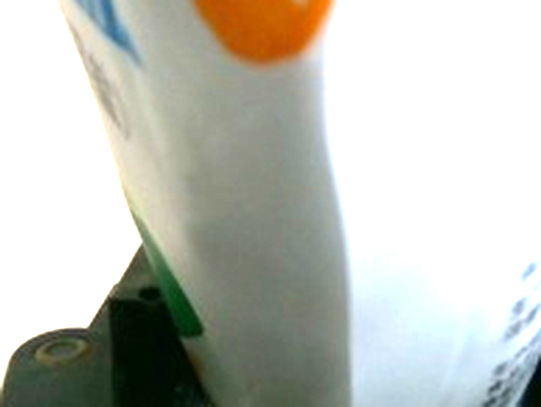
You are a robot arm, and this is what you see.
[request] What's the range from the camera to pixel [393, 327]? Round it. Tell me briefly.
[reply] Close to 6 centimetres.
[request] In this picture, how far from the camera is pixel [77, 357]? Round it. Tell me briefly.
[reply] 7 centimetres.
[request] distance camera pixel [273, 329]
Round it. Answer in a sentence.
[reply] It's roughly 6 centimetres from the lens.
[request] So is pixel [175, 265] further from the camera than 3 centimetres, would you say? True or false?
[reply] True.
